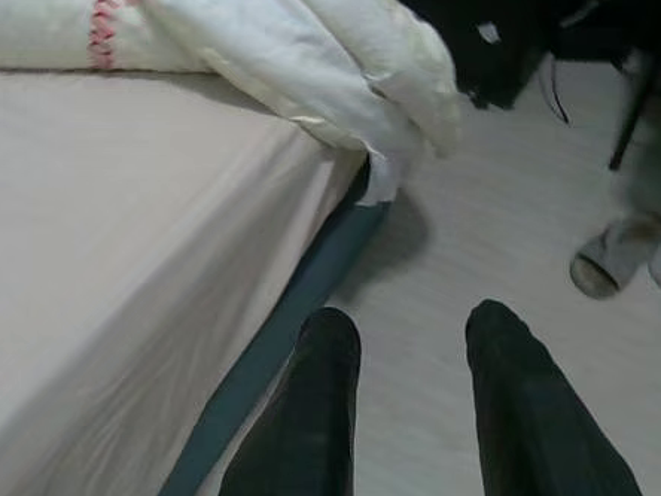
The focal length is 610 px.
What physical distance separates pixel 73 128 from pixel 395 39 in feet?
1.126

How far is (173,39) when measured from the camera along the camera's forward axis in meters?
0.642

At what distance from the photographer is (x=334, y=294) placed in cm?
103.9

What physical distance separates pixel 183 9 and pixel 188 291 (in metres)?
0.280

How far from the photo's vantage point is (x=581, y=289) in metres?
1.053

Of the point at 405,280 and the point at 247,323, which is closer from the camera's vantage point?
the point at 247,323

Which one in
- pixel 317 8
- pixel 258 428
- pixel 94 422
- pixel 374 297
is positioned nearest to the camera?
pixel 258 428

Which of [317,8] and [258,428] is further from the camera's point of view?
[317,8]

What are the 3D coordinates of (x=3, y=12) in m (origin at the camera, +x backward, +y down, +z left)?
(-0.644, -0.241, 0.334)

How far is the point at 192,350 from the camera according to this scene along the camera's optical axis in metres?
0.593

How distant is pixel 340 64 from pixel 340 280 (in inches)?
18.11

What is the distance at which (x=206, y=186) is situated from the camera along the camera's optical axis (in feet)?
1.935

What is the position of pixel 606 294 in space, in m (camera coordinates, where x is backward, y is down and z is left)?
(-1.043, 0.082, -0.488)

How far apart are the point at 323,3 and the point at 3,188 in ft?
1.174

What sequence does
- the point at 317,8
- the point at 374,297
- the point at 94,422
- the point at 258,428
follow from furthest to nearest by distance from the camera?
the point at 374,297
the point at 317,8
the point at 94,422
the point at 258,428

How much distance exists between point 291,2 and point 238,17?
0.055 m

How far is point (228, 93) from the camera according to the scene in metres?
0.677

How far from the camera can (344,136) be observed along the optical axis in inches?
26.77

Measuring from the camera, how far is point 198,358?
610 millimetres

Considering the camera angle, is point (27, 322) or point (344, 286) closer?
point (27, 322)

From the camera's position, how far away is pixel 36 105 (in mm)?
654

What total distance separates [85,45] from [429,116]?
386mm

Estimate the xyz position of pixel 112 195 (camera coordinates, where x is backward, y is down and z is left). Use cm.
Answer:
(-58.0, -4.8, 20.3)
